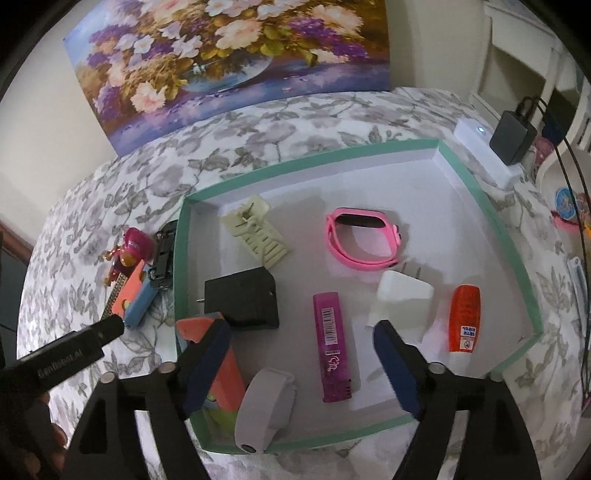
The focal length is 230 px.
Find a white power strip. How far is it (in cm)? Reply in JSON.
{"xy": [475, 135], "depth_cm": 20.3}
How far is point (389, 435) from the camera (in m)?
0.123
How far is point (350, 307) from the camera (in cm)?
16.9
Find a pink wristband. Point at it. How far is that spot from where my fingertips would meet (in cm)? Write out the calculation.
Where the fingertips would meet: pixel (301, 322), depth ≈ 12.9 cm
Pink wristband: pixel (355, 217), depth ≈ 18.0 cm
Forward = object depth - fingertip depth = 18.0 - 12.9 = 5.1 cm
Right of the fingertips ≈ 4.5 cm
Down from the fingertips ≈ -7.1 cm
Total distance = sqrt(forward^2 + right^2 + down^2) = sqrt(5.1^2 + 4.5^2 + (-7.1)^2) = 9.8 cm
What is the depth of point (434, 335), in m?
0.148
